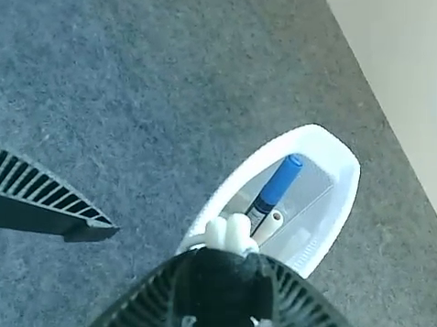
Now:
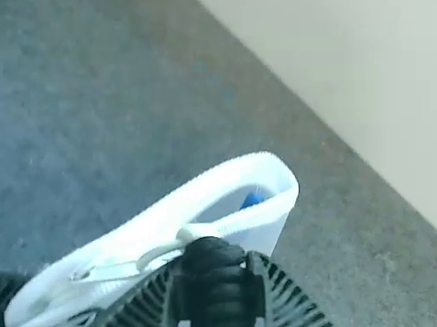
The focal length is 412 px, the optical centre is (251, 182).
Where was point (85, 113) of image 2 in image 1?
out of view
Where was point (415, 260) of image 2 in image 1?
[410, 240]
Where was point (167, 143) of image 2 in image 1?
[211, 51]
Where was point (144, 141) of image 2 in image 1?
[189, 42]
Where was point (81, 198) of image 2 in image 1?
[117, 79]
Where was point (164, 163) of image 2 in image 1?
[204, 71]
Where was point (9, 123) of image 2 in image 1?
out of view
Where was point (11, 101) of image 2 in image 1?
out of view
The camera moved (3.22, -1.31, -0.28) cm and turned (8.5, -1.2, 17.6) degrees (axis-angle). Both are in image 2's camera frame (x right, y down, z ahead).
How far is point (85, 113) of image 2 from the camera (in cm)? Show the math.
Same point in image 1: out of view, so can't triangulate
Depth by eye ≈ 47.4 cm
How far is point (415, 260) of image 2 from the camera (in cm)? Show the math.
Same point in image 1: (410, 240)
Lens distortion: small
With the camera's turn undone = (410, 240) rotated by (-8.5, 1.2, -17.6) degrees = (444, 249)
Parallax in x = 444 - 415 = 29 px
Pixels from centre = 444 - 251 = 193 px
Depth = (focal length · move right - pixels from centre · move ahead) / parallax = (412 · 3.22 - 193 · (-0.28)) / 29 = (1326.64 - (-54.04)) / 29 = 1380.68 / 29 = 47.6 cm
